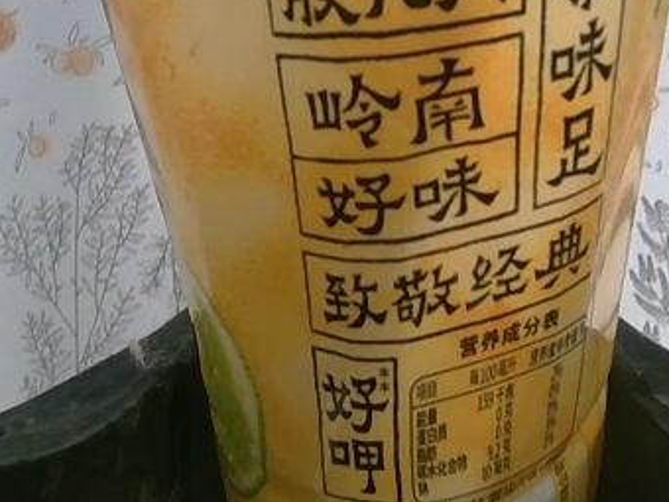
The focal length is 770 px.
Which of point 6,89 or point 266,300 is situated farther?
point 6,89

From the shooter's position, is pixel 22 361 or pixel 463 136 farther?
pixel 22 361

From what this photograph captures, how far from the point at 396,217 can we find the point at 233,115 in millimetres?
16

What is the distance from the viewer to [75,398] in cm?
8.7

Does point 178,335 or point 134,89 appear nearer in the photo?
point 134,89

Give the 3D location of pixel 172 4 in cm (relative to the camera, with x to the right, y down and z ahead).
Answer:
(-1.3, -1.9, 6.0)

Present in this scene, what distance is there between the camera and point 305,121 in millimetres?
60

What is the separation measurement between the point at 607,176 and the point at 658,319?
25.2cm

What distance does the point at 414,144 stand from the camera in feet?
0.196

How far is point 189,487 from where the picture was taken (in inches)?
3.91

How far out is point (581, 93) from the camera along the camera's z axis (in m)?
0.061

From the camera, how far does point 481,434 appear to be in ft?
0.252

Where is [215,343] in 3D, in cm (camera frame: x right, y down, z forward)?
(-1.2, 1.0, 8.4)

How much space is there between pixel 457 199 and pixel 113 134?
30.4 cm

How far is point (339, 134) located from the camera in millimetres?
60

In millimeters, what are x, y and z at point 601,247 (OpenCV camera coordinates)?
(26, 0, 73)

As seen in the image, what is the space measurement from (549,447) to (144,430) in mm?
44

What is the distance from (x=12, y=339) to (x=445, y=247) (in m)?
0.323

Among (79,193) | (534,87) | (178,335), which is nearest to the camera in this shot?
(534,87)

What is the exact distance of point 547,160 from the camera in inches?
2.48

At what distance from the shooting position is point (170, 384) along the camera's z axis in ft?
0.307

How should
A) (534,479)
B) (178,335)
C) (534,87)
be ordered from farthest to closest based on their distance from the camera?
(178,335)
(534,479)
(534,87)
